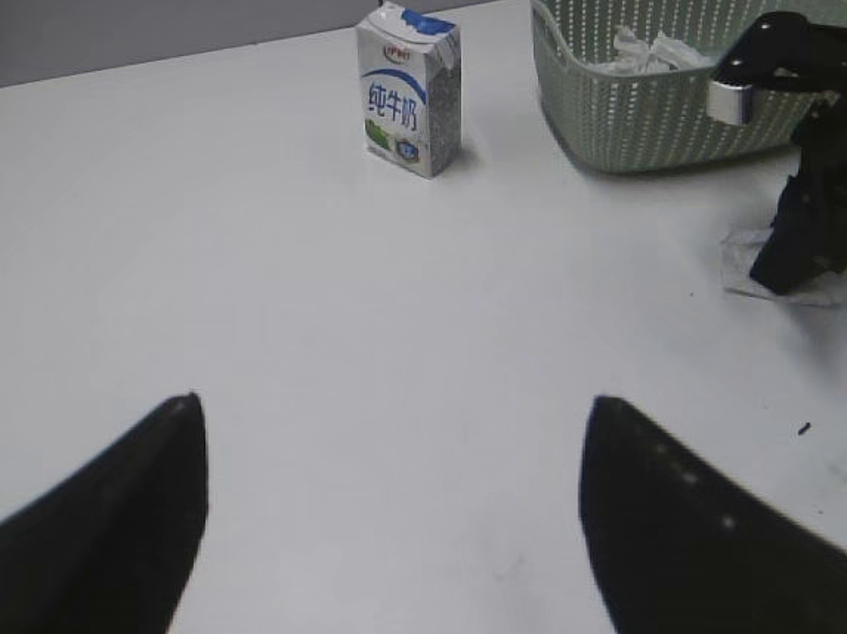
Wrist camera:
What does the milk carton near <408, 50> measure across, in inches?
The milk carton near <408, 50>: about 2.7in.

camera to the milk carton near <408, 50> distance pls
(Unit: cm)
The depth is 45.8cm.

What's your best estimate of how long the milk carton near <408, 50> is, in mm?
Looks like 113mm.

